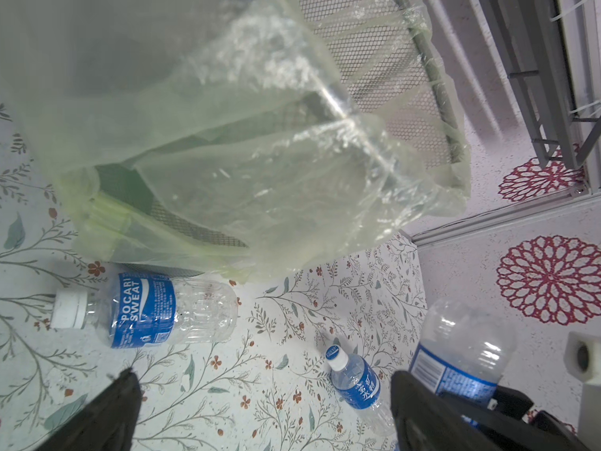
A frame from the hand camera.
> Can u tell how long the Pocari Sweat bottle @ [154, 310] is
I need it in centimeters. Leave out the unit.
19.4
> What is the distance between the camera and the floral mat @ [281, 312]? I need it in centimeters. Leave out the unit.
40.1
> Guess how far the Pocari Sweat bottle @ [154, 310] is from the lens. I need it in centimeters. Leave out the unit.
23.1
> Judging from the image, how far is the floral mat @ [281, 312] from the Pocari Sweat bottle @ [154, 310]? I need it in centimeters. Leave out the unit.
21.2
